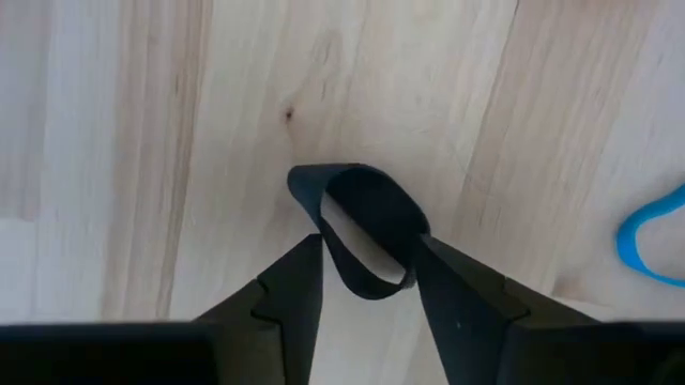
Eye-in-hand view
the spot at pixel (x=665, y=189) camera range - 127 mm
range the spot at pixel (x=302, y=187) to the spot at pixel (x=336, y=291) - 43 mm
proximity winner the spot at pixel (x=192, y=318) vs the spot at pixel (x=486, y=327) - the spot at pixel (x=486, y=327)
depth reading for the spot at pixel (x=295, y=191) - 115 mm
